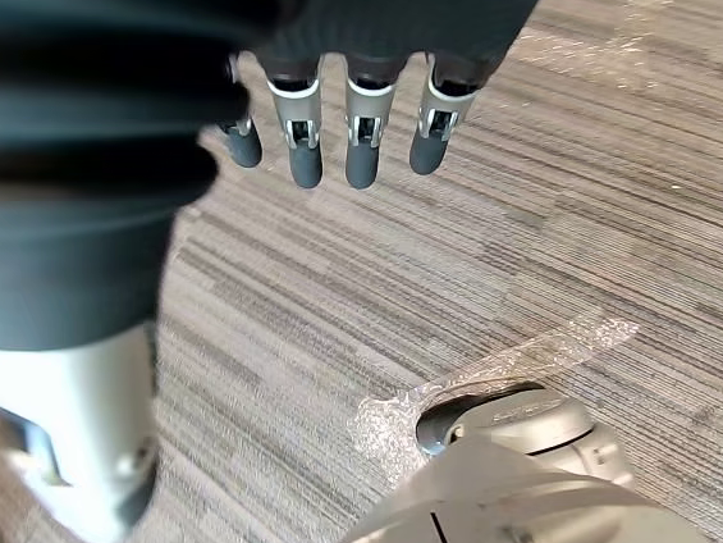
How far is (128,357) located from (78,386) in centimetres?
1.3

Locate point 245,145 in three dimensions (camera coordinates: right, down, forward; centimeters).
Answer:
(-4.9, -5.3, 16.2)

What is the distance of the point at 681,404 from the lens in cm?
48.9

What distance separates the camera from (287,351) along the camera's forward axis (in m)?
0.600

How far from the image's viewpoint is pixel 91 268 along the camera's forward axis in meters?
0.082

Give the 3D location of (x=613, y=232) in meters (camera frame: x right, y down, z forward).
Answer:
(0.335, -0.052, 0.539)

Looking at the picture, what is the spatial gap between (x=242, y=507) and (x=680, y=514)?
0.565m

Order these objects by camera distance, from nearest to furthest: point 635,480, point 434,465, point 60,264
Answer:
point 60,264, point 434,465, point 635,480

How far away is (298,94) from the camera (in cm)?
12.4

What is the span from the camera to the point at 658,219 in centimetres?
53.1

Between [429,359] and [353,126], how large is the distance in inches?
17.94

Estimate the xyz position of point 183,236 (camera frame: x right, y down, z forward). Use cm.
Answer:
(-32.2, -6.4, 68.2)

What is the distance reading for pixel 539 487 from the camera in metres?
0.221

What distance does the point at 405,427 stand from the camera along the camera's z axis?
0.546 metres

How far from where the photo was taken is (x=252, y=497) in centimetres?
56.5

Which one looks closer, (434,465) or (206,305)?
(434,465)

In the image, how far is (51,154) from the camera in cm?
5.2

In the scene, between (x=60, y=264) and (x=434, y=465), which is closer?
(x=60, y=264)

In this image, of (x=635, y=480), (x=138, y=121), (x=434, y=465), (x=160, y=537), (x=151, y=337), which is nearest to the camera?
(x=138, y=121)

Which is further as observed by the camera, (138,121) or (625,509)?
(625,509)

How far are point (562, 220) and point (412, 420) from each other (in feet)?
1.139

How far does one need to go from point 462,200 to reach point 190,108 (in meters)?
0.560
